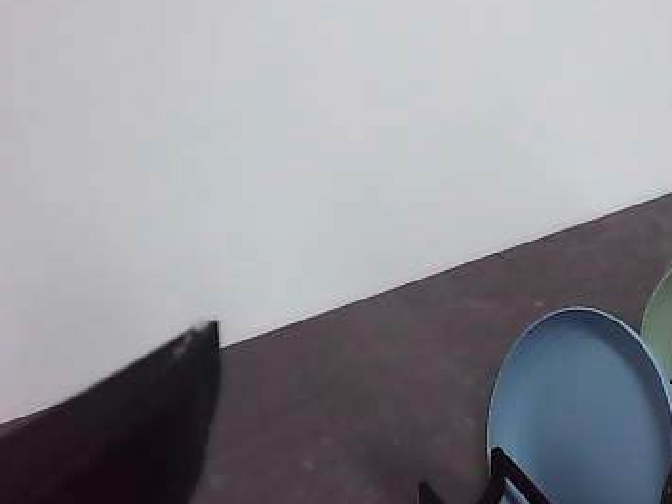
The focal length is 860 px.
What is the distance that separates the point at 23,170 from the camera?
852 millimetres

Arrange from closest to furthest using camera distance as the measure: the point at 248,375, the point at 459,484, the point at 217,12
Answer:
the point at 459,484, the point at 217,12, the point at 248,375

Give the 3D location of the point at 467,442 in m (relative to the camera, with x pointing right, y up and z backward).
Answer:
(0.122, -0.177, -0.815)

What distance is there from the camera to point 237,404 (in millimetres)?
916

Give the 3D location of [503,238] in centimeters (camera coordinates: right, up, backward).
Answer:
(21.4, 1.6, -109.9)

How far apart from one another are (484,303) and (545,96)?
10.49 inches

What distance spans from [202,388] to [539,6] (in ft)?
3.07

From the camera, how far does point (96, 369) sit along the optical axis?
0.97 m

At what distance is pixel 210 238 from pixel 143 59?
20.5 cm

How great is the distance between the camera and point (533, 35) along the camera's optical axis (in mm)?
986

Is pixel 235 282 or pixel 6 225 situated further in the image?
pixel 235 282

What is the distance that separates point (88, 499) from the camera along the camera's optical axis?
3.89 inches

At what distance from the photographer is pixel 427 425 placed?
84.1 centimetres

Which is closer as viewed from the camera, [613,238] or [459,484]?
[459,484]

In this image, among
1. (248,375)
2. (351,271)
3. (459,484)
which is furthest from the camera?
(351,271)

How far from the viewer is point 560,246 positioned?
1088 millimetres

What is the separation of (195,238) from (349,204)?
17.4 cm

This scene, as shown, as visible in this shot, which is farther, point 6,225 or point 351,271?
point 351,271

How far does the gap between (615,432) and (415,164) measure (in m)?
0.45

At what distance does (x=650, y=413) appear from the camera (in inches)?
23.99

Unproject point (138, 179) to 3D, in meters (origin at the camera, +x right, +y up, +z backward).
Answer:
(-0.195, 0.074, -0.895)

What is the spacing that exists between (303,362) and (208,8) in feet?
1.26

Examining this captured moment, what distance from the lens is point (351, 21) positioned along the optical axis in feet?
2.95
